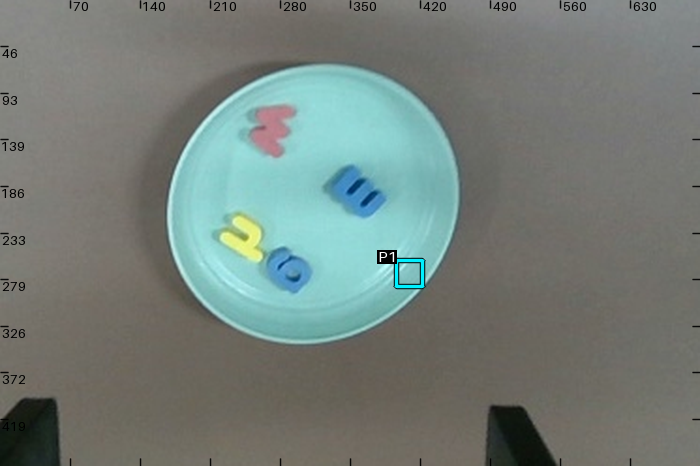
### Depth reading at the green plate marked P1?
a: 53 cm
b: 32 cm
a

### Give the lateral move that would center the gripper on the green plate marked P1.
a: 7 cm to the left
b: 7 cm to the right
b

